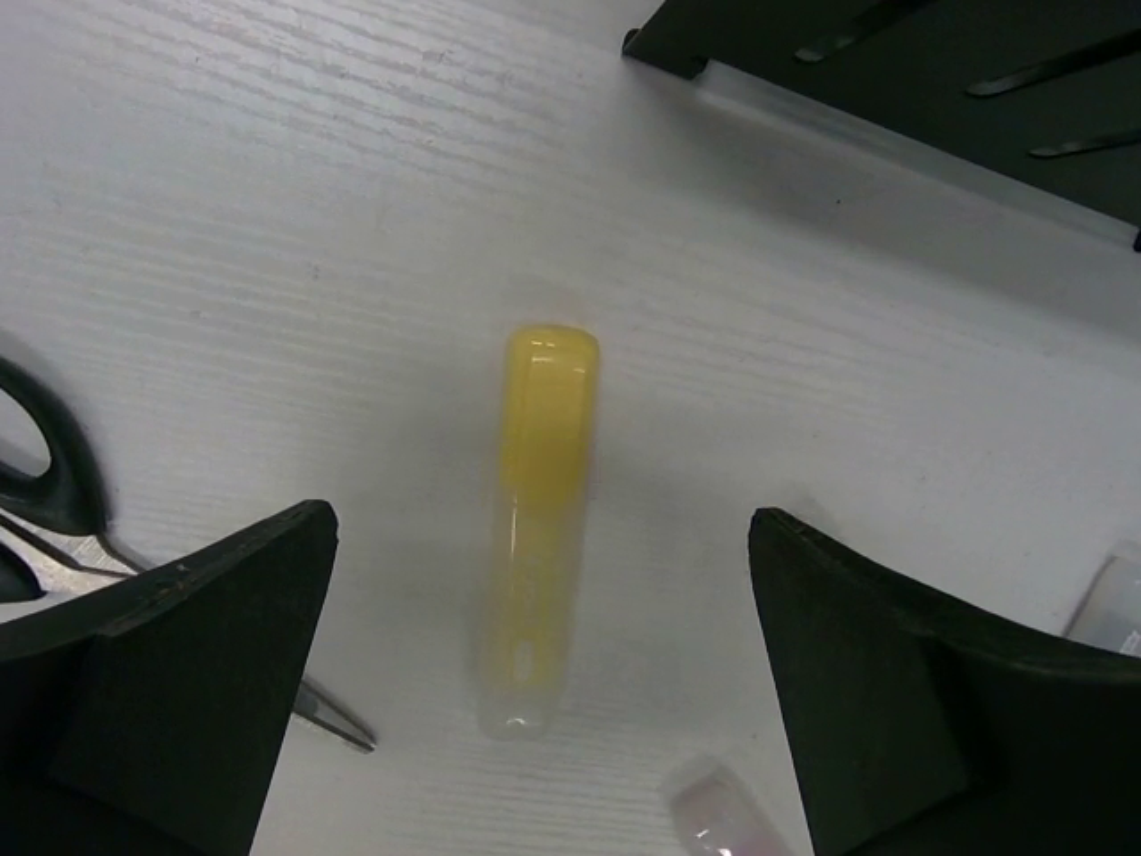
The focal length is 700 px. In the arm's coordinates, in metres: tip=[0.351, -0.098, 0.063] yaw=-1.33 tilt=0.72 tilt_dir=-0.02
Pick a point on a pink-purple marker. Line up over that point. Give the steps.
Pink-purple marker: at (722, 819)
Where the gripper would land: (510, 475)
Gap right in the picture ≈ 0.071 m
Gap up in the picture ≈ -0.125 m
Picture right, in the arm's axes = (cos(yaw), sin(yaw)) = (cos(-1.33), sin(-1.33)) = (0.238, -0.971)
Picture up, in the arm's axes = (-sin(yaw), cos(yaw)) = (0.971, 0.238)
Move = gap right × picture right + gap up × picture up = 0.071 × (0.238, -0.971) + (-0.125) × (0.971, 0.238) = (-0.104, -0.099) m
Goal = tip + move = (0.351, -0.098) + (-0.104, -0.099) = (0.247, -0.197) m
Length of the move = √((-0.104)² + (-0.099)²) = 0.144 m
Lined up to begin with (within 0.02 m)? 0.144 ≥ 0.02, so no
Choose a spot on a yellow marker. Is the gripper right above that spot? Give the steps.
Yellow marker: at (539, 521)
Where the gripper would land: (510, 475)
Gap right in the picture ≈ 0.008 m
Gap up in the picture ≈ -0.014 m
Picture right, in the arm's axes = (cos(yaw), sin(yaw)) = (cos(-1.33), sin(-1.33)) = (0.238, -0.971)
Picture up, in the arm's axes = (-sin(yaw), cos(yaw)) = (0.971, 0.238)
Move = gap right × picture right + gap up × picture up = 0.008 × (0.238, -0.971) + (-0.014) × (0.971, 0.238) = (-0.012, -0.011) m
Goal = tip + move = (0.351, -0.098) + (-0.012, -0.011) = (0.339, -0.109) m
Length of the move = √((-0.012)² + (-0.011)²) = 0.016 m
Lined up (within 0.02 m)? 0.016 < 0.02, so yes
